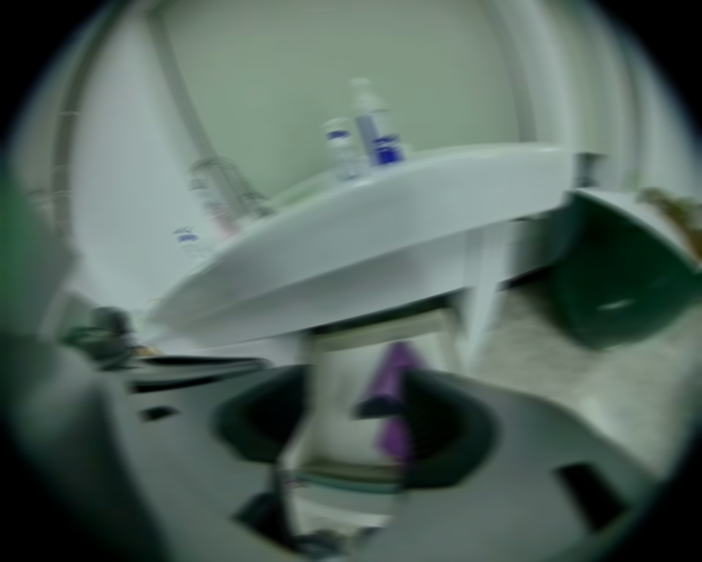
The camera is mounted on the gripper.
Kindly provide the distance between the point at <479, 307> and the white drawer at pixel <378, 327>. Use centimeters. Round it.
About 15 cm.

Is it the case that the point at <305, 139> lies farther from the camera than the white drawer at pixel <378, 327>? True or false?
True.

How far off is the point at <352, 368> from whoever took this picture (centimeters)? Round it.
About 29 cm.

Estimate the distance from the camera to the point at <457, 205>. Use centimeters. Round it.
About 8 cm.

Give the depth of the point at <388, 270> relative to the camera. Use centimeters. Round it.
About 16 cm.

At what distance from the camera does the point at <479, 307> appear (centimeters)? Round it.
About 19 cm.

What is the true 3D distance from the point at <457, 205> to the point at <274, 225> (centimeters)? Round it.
About 11 cm.

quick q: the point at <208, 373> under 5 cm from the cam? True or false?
False.

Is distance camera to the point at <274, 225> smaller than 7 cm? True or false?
False.

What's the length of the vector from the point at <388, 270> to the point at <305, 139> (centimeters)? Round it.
About 72 cm.

